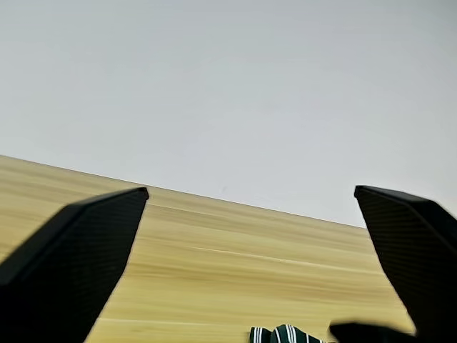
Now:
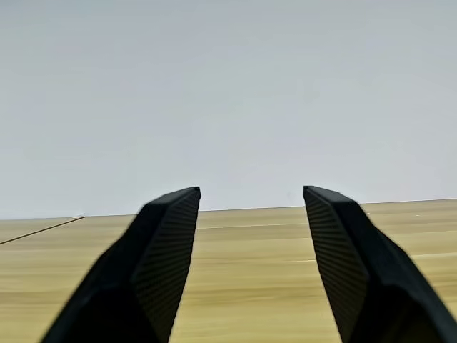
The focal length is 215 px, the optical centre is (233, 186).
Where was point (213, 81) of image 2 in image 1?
[176, 56]
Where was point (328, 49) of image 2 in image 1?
[287, 72]
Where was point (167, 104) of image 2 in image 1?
[118, 59]
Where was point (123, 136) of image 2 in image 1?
[55, 74]
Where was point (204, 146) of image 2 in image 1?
[148, 118]
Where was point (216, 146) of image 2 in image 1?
[161, 122]
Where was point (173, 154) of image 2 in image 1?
[111, 115]
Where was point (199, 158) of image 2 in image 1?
[140, 128]
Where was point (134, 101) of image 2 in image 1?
[80, 41]
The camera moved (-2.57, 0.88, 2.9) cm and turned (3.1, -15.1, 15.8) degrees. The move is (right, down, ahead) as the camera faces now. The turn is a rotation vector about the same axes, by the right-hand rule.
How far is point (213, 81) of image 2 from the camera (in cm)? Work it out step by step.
Match in image 1: (176, 56)
Lens distortion: small
Without the rotation = (176, 56) rotated by (-3.1, 15.1, -15.8) degrees = (205, 89)
Disparity in x = 205 - 213 = -8 px, too small to triangulate
Depth ≈ 60.7 cm
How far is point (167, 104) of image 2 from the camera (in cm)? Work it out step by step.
Match in image 1: (118, 59)
Lens distortion: small
Without the rotation = (118, 59) rotated by (-3.1, 15.1, -15.8) degrees = (161, 111)
Disparity in y = 111 - 104 = 7 px, too small to triangulate
Depth ≈ 61.8 cm
